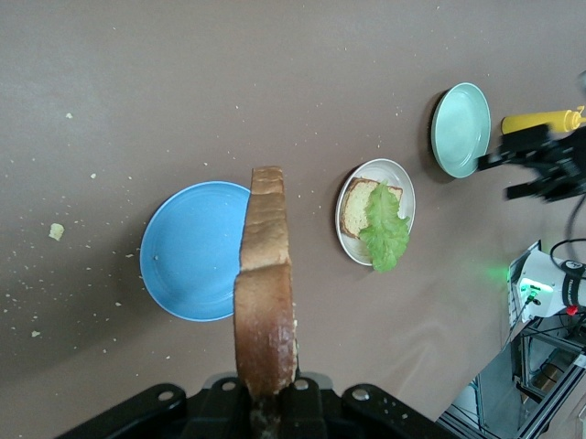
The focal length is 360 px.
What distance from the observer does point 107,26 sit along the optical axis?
15.71 inches

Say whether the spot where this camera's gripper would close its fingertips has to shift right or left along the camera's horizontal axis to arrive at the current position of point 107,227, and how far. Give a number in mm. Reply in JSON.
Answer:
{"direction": "left", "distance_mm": 221}

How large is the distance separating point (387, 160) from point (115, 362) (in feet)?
1.748

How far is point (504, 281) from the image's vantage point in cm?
100.7

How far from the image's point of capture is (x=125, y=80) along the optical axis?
1.371ft

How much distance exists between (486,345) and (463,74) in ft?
2.438

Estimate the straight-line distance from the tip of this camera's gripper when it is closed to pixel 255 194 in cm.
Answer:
7.8

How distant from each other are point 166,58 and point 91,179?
17.5 centimetres

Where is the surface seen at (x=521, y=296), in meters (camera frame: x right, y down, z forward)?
(0.664, 0.217, 1.038)

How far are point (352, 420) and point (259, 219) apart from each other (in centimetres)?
8.4

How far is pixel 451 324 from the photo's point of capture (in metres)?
0.892

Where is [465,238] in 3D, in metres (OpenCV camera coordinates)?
(0.413, 0.036, 0.863)

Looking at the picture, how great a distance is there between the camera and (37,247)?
1.301ft

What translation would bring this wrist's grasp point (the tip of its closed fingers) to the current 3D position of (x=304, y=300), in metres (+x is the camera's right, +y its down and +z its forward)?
(0.024, 0.073, 0.457)

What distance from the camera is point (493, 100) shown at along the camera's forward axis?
2.726 ft

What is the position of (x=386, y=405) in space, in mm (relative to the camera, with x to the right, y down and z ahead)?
(27, 54, 104)

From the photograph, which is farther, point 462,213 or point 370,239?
point 462,213

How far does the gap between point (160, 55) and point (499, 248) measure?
93.7 centimetres

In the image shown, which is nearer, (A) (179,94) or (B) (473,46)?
(A) (179,94)

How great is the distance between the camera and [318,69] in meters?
0.559

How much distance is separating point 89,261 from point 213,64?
297 millimetres

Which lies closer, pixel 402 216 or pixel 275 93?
pixel 275 93

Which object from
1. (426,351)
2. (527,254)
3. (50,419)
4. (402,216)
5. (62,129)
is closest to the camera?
(62,129)

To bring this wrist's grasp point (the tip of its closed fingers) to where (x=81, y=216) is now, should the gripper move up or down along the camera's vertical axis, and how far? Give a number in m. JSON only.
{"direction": "up", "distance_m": 0.071}

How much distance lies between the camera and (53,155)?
1.284 feet

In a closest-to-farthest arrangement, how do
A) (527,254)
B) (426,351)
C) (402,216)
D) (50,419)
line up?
1. (50,419)
2. (402,216)
3. (426,351)
4. (527,254)

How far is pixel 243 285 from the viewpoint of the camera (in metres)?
0.117
